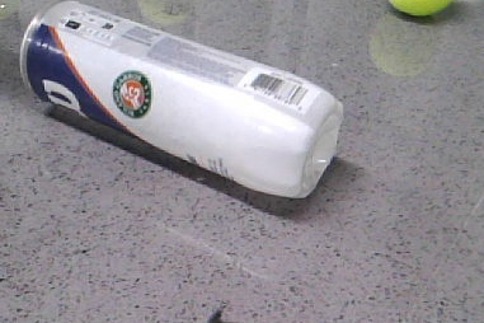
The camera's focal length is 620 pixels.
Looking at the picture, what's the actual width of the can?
That'd be about 69 mm.
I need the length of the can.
That's around 215 mm.
